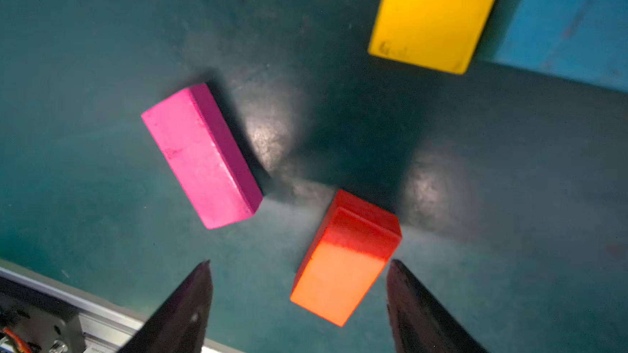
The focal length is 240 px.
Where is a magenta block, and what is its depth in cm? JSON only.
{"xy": [186, 125], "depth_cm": 10.4}
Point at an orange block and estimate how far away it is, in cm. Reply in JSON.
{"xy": [355, 245], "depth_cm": 10.6}
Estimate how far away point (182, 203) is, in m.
0.14
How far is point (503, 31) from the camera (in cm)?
7.4
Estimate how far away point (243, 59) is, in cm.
10.6
